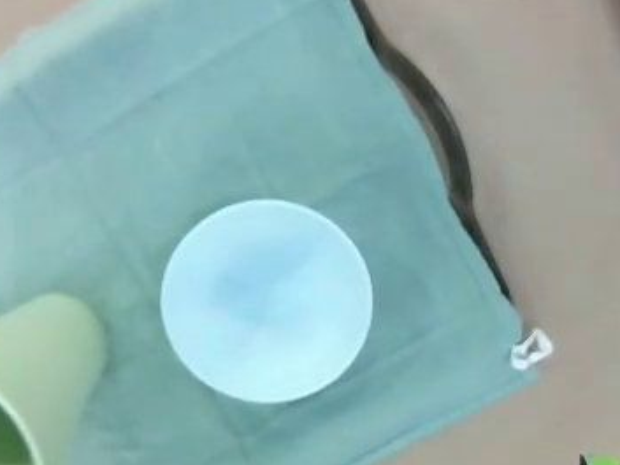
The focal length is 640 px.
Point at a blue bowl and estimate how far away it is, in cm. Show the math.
Pixel: (267, 300)
Edges: (160, 300), (373, 300)
Span in the image = 373 − 160 = 213 px
Actual span ≈ 11.5 cm
Distance = focal length × actual span ÷ span in the image = 640 × 11.5 ÷ 213 = 34.6 cm
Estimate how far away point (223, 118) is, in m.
0.36
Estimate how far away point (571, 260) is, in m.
0.42
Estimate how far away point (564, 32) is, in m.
0.39
